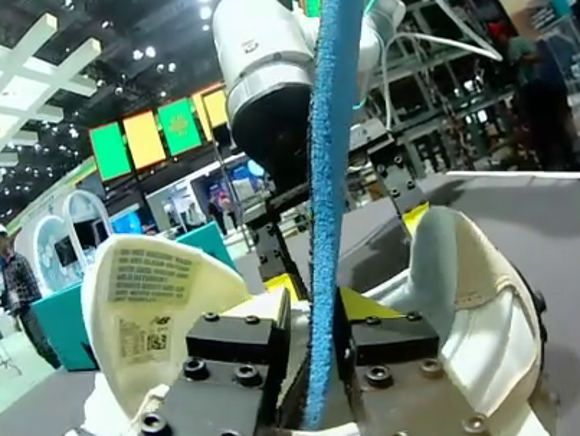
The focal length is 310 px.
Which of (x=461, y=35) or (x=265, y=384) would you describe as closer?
(x=265, y=384)

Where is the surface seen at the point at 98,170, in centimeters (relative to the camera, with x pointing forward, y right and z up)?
(574.7, -428.0, 88.3)

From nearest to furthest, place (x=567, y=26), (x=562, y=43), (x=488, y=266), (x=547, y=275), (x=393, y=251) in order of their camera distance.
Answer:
(x=488, y=266)
(x=547, y=275)
(x=393, y=251)
(x=567, y=26)
(x=562, y=43)

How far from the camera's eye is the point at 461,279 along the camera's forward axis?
100 mm

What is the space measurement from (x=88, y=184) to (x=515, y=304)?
761.3 cm

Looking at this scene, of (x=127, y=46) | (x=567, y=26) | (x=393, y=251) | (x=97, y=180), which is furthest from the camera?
(x=97, y=180)

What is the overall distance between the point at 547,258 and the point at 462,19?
2623 mm

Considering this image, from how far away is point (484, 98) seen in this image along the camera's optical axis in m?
2.041

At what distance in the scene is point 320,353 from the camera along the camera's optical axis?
83mm

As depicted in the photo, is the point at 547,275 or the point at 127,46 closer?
the point at 547,275

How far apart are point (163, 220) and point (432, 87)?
18.471 ft

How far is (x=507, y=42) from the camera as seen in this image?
1.865 m

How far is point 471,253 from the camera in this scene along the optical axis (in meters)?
0.097

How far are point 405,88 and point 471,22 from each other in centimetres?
88.5

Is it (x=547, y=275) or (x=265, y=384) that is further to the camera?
(x=547, y=275)

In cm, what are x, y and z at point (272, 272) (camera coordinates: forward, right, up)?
(21.9, -1.3, -4.0)

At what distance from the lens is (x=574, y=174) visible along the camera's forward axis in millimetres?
297

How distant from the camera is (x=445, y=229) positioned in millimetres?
105

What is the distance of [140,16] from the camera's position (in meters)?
4.110

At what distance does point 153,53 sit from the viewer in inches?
206.75

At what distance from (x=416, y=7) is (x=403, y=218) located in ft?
8.411

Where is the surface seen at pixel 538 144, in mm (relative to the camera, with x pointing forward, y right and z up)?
(2042, 2264, 603)

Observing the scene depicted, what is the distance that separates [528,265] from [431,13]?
2.577m
